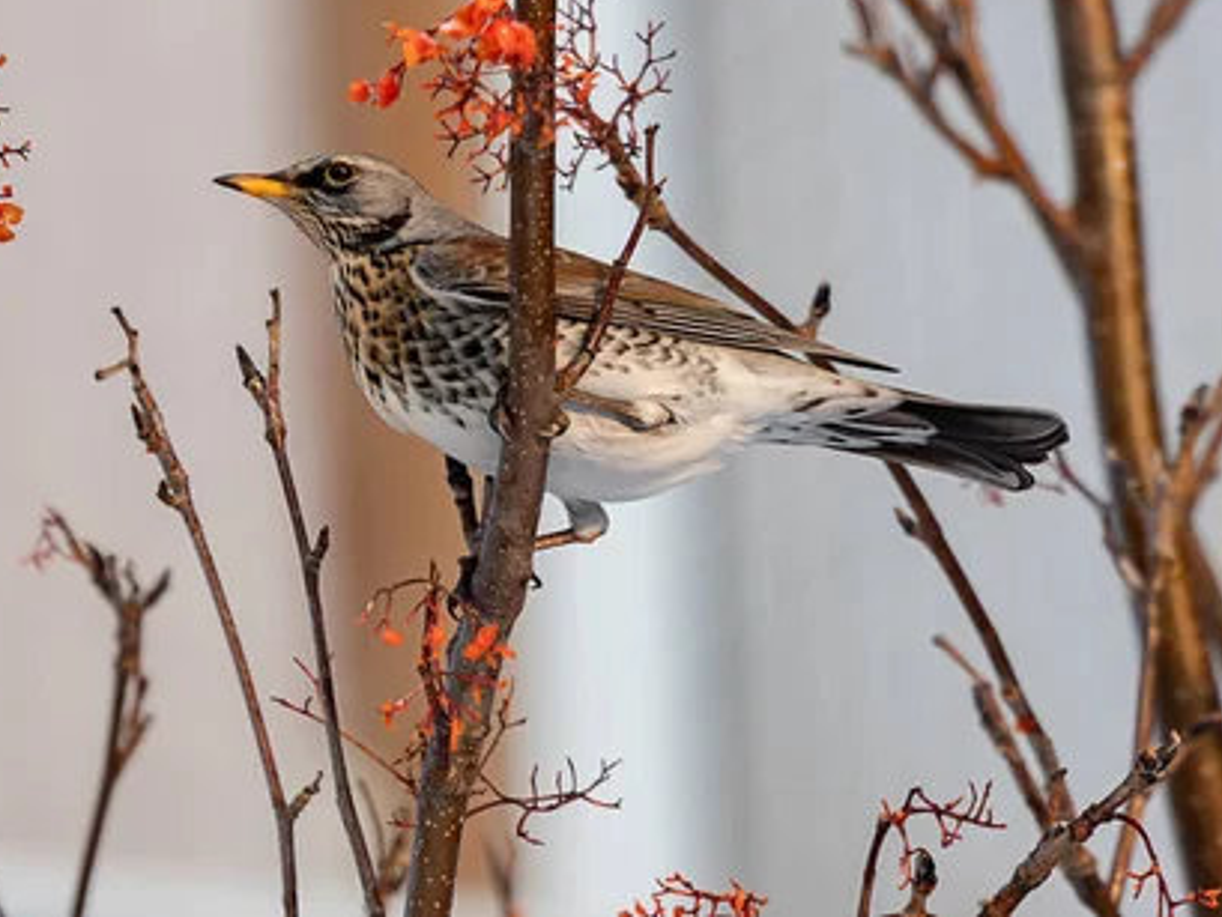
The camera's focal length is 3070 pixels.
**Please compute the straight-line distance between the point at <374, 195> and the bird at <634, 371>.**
11.0 centimeters

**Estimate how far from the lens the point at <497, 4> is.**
58.6 centimeters

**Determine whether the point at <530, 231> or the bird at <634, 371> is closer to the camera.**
The point at <530, 231>

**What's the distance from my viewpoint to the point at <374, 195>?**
93.4 centimeters

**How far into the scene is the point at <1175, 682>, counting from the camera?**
77.8 centimeters

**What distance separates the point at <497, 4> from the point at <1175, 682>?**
30.5 centimeters

